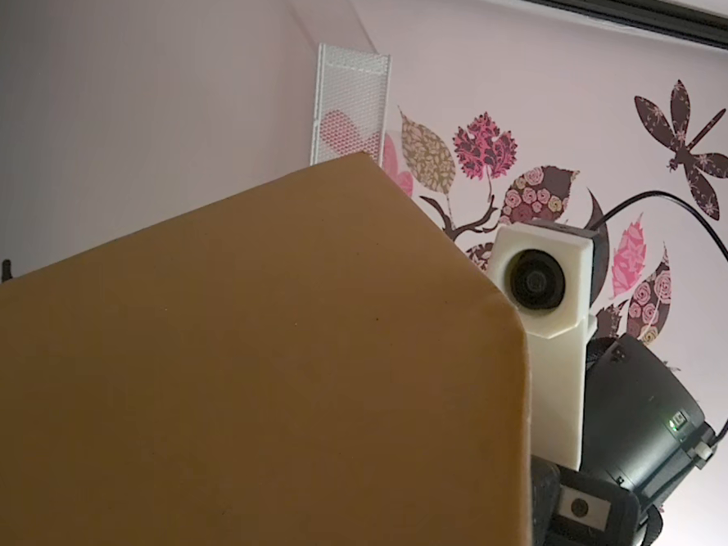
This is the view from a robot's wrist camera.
Along the viewing direction, how far away is the point at x=244, y=143? No need to be exact.
Answer: About 675 mm
How far apart are the point at x=140, y=60 and the point at x=50, y=451 in real space, point to point? No need to be exact.
Answer: About 591 mm
Give me the range from the camera to the point at x=50, y=451. No need to be exact.
Answer: About 155 mm
